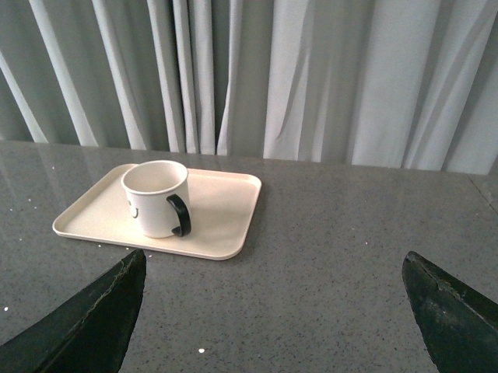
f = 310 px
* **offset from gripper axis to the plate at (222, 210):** left by 55 millimeters, down by 224 millimeters
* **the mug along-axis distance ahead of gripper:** 283 millimeters
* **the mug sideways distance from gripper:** left by 134 millimeters
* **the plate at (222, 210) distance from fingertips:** 429 millimeters
